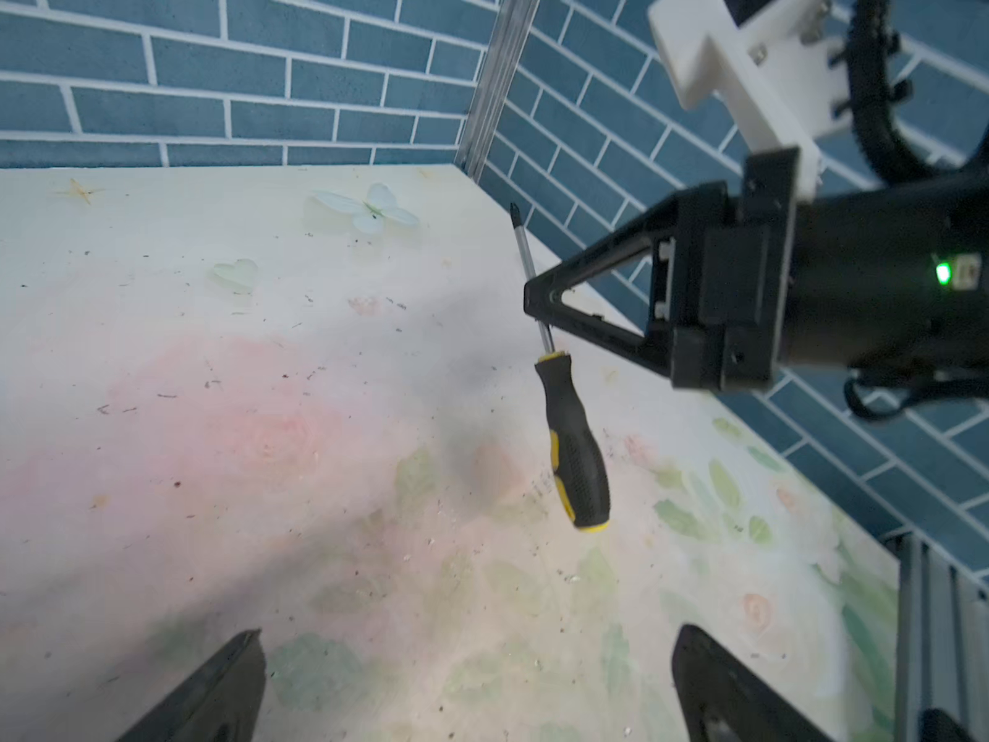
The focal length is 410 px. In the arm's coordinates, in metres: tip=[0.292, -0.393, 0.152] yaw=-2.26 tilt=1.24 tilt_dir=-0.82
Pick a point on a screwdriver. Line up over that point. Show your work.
Screwdriver: at (577, 462)
Spot straight below the gripper: (355, 725)
Offset right in the picture ≈ 0.072 m
Offset up in the picture ≈ 0.085 m
Picture right, in the arm's axes = (cos(yaw), sin(yaw)) = (cos(-2.26), sin(-2.26)) = (-0.636, -0.772)
Picture up, in the arm's axes = (-sin(yaw), cos(yaw)) = (0.772, -0.636)
Move = offset right * picture right + offset up * picture up = 0.072 * (-0.636, -0.772) + 0.085 * (0.772, -0.636) = (0.020, -0.110) m
Target = tip + move = (0.292, -0.393) + (0.020, -0.110) = (0.312, -0.503) m
Distance to move = sqrt(0.020^2 + (-0.110)^2) = 0.112 m
Lined up to begin with (within 0.02 m)? 0.112 >= 0.02, so no
